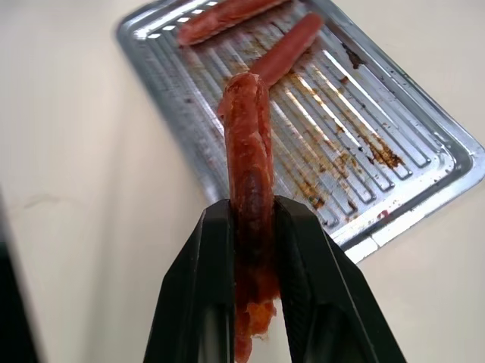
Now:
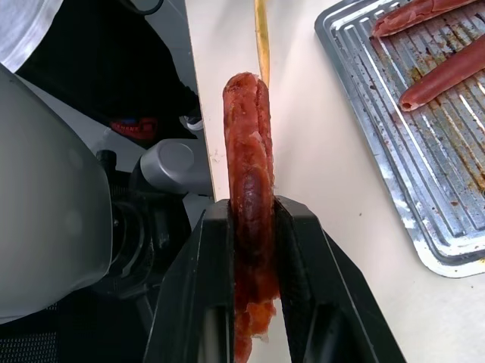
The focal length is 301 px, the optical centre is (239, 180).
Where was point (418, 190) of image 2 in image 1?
hidden
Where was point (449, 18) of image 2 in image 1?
[250, 26]
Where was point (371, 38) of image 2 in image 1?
[181, 47]
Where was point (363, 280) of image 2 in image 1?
on the gripper
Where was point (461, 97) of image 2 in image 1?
[273, 103]
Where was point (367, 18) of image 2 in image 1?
[173, 26]
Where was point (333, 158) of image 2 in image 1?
[162, 186]
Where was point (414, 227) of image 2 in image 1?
hidden
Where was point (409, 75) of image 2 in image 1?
[224, 84]
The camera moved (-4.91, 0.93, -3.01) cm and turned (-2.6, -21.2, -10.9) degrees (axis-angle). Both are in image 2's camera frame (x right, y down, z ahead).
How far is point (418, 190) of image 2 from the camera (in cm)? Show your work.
In image 1: hidden, so can't triangulate
Estimated depth ≈ 19.8 cm
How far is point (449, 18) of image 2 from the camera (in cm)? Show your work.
In image 1: (250, 26)
Lens distortion: small
Without the rotation = (250, 26) rotated by (2.6, 21.2, 10.9) degrees = (406, 7)
Shift in x = 406 - 449 = -43 px
Pixels from centre = 406 - 239 = 167 px
Depth = (focal length × move right - pixels from centre × move ahead) / shift = (301 × (-4.91) - 167 × (-3.01)) / (-43) = (-1477.91 - (-502.67)) / (-43) = -975.24 / (-43) = 22.7 cm
